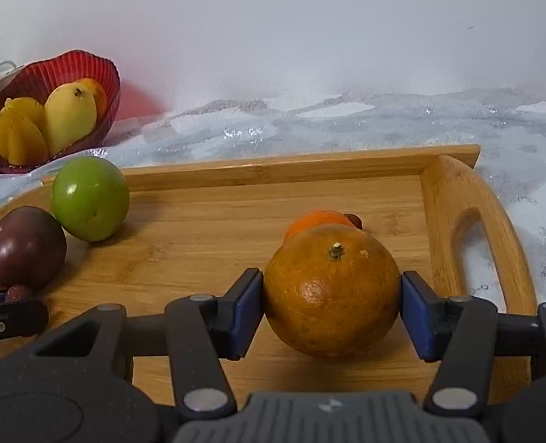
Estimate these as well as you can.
Estimate the distance that separates the wrinkled date at x=18, y=294 and the tray at x=223, y=244. (in millimeters) Answer in a sentence.
Measured point to point, the wrinkled date at x=18, y=294 and the tray at x=223, y=244 are 133 millimeters apart.
I'm checking: the wrinkled date at x=18, y=294 further than 90 millimeters from the camera? (yes/no)
yes
How far do you reckon the maroon fruit at x=24, y=247 is from the larger dull orange citrus at x=332, y=295 in millimeters? Answer in a sentence.
The larger dull orange citrus at x=332, y=295 lies at a distance from the maroon fruit at x=24, y=247 of about 211 millimeters.
